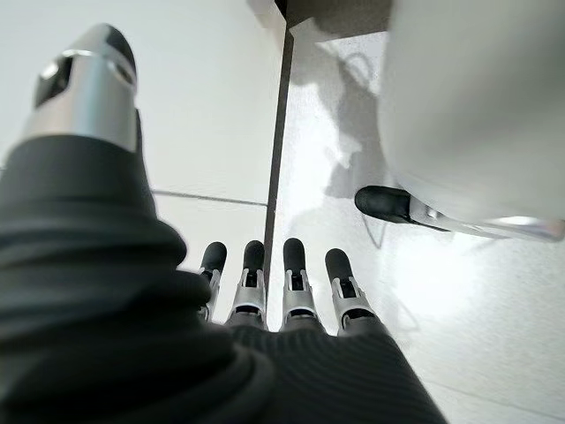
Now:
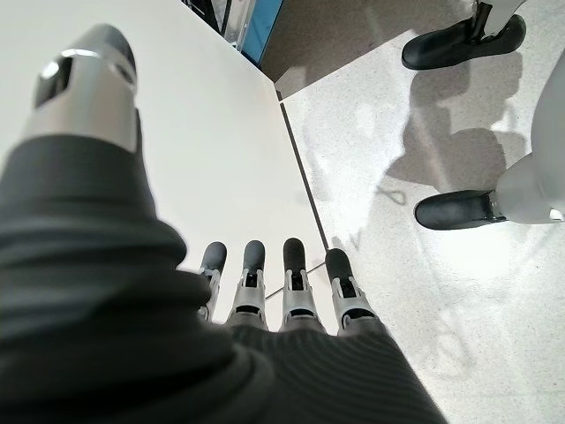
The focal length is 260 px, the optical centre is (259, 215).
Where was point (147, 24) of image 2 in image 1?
out of view
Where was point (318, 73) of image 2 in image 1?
[327, 33]
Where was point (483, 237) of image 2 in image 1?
[395, 231]
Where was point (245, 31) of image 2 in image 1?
out of view
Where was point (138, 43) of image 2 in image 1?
out of view
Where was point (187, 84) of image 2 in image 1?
out of view
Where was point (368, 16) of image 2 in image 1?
out of view
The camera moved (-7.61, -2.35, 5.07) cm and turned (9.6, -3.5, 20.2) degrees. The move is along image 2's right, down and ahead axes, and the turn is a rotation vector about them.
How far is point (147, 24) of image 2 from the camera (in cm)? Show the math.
Same point in image 1: out of view, so can't triangulate
Estimated depth ≈ 28.1 cm
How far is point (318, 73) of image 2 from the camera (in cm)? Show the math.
Same point in image 1: (327, 33)
Lens distortion: small
Corrected for the turn = (327, 33) rotated by (-9.6, 3.5, -20.2) degrees = (282, 76)
Parallax in x = 282 - 318 = -36 px
Pixels from centre = 282 - 259 = 23 px
Depth = (focal length × move right - pixels from centre × move ahead) / parallax = (260 × (-7.61) - 23 × 5.07) / (-36) = (-1978.6 - 116.61) / (-36) = -2095.21 / (-36) = 58.2 cm
